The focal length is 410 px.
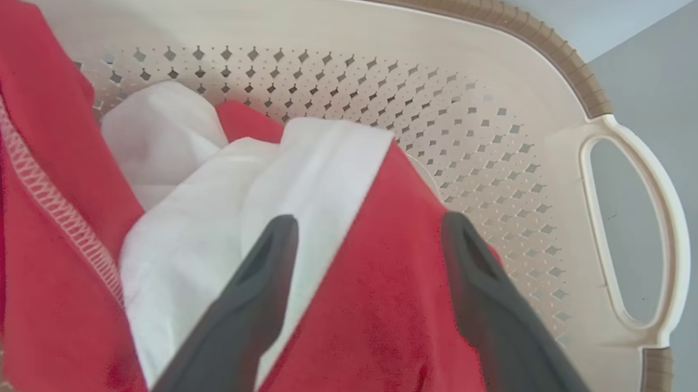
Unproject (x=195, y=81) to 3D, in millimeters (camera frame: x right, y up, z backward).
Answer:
(-87, 65, -234)

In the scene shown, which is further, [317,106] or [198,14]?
[317,106]

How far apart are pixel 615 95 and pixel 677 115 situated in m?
0.120

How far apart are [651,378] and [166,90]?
0.869ft

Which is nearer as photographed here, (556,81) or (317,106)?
(556,81)

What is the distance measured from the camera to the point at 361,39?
0.735ft

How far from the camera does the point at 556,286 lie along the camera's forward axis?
20.6 cm

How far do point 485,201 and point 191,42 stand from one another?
7.44 inches

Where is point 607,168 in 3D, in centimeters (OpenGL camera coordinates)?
(28.7, 3.0, -42.7)

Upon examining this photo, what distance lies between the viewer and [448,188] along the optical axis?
275mm

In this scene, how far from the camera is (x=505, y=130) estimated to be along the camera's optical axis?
22.9 centimetres

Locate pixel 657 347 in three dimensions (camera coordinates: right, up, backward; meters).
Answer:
(0.132, -0.065, -0.163)

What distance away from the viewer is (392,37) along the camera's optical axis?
0.223 m

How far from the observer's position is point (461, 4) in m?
0.204

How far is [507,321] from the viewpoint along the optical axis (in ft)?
0.238

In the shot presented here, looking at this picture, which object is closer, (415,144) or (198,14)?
(198,14)

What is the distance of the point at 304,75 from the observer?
248 mm

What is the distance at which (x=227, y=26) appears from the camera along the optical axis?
20.4 cm

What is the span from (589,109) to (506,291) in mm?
156
